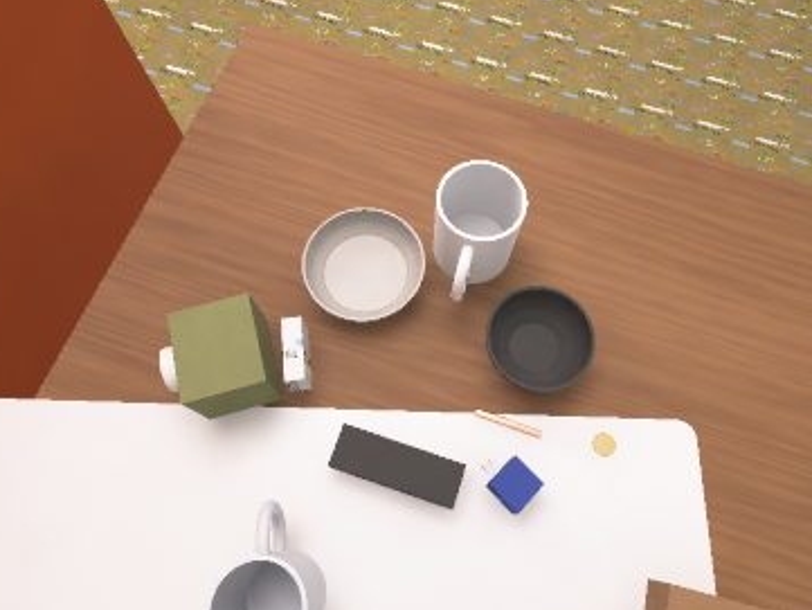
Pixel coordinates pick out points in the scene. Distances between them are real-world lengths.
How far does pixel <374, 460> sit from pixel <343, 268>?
0.181 meters

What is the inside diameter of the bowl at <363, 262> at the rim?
0.107 meters

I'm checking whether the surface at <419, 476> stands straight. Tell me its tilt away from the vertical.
90 deg

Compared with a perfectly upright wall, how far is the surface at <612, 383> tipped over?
90 deg

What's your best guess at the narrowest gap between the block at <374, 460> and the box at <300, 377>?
0.046 meters

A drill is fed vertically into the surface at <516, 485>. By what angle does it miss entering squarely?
1 deg

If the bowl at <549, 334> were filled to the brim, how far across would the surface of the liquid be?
0.089 meters

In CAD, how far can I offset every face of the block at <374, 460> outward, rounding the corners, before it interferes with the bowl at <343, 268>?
0.088 meters

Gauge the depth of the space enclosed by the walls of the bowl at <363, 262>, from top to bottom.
0.025 meters

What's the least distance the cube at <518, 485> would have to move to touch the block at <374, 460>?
0.021 meters

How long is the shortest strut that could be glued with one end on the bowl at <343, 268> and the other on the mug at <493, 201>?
0.013 meters

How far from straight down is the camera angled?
19 deg

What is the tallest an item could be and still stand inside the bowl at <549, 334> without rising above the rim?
0.033 meters

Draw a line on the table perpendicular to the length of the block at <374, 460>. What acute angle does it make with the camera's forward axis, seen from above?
19 deg

